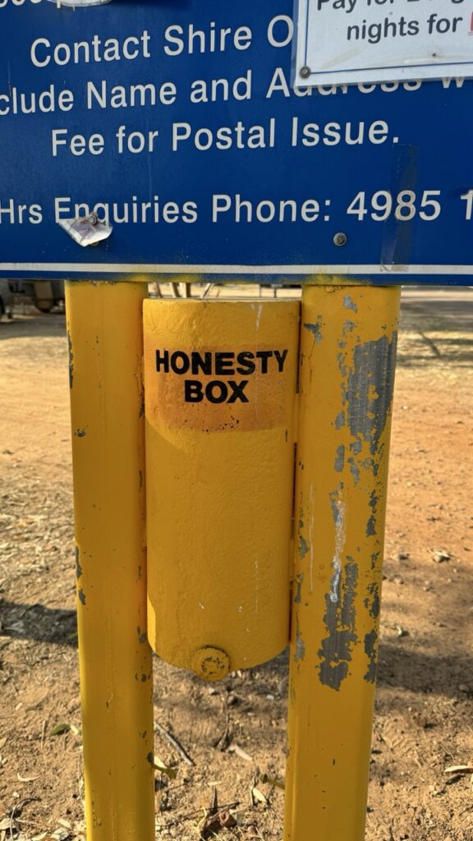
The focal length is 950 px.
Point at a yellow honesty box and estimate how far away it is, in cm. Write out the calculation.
Location: (218, 478)
Opposite edges: (218, 676), (222, 303)
Size in pixels = √((222 − 218)² + (676 − 303)²) = 373 px
True size ≈ 38.0 cm
Distance from the camera = focal length × true size / size in pixels = 950 × 38.0 / 373 = 96.8 cm
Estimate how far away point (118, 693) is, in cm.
107.0
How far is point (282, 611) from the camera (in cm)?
100.4
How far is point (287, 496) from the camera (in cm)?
98.3
